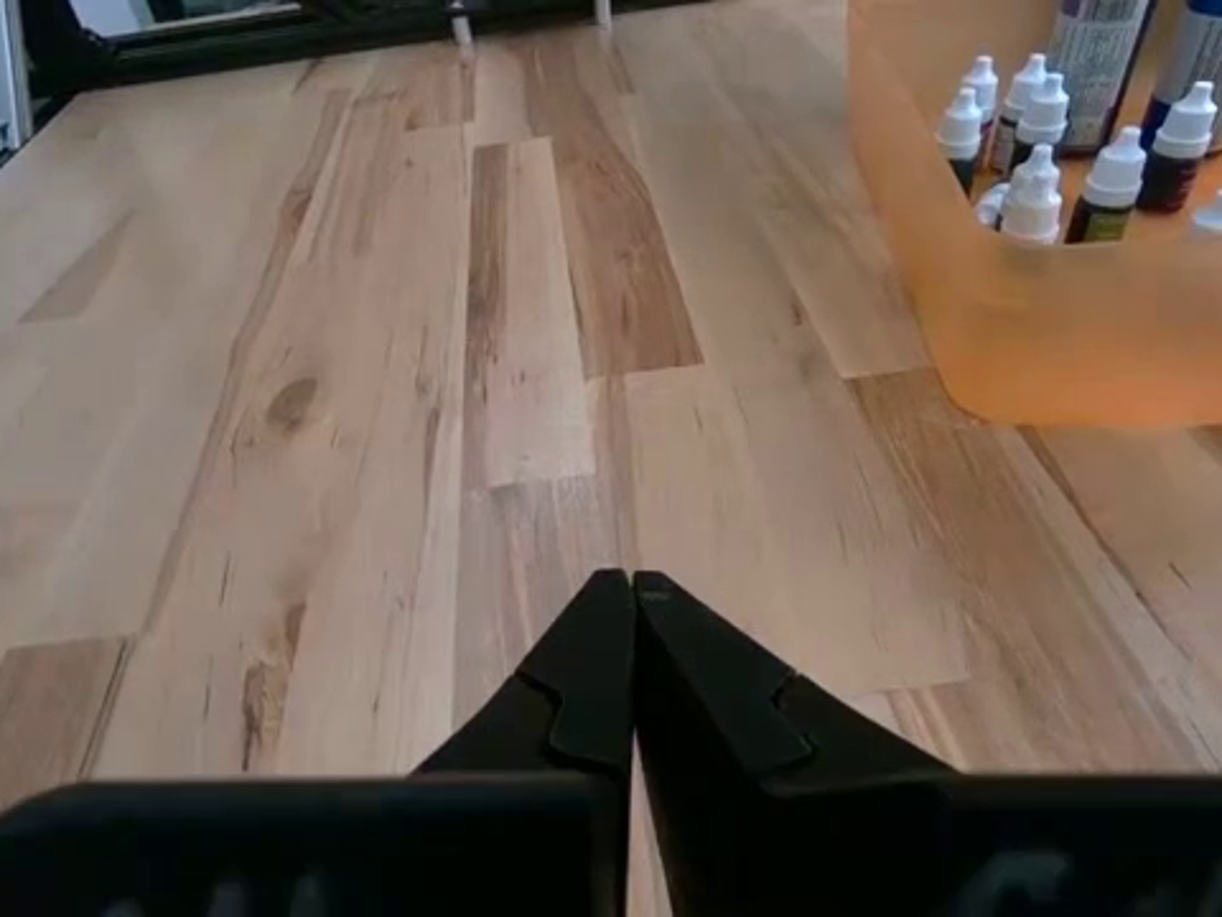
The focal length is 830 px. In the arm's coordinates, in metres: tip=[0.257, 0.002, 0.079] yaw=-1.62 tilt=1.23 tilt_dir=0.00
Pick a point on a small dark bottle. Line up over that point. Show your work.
Small dark bottle: pixel (1182, 143)
Going straight down, the gripper lands at: (664, 896)
Gap right in the picture ≈ 0.228 m
Gap up in the picture ≈ 0.251 m
Picture right, in the arm's axes = (cos(yaw), sin(yaw)) = (cos(-1.62), sin(-1.62)) = (-0.049, -0.999)
Picture up, in the arm's axes = (-sin(yaw), cos(yaw)) = (0.999, -0.049)
Move = gap right · picture right + gap up · picture up = 0.228 · (-0.049, -0.999) + 0.251 · (0.999, -0.049) = (0.240, -0.240) m
Target = tip + move = (0.257, 0.002) + (0.240, -0.240) = (0.497, -0.238) m
Distance to move = √(0.240² + (-0.240)²) = 0.339 m
Already lined up (within 0.02 m)? 0.339 ≥ 0.02, so no
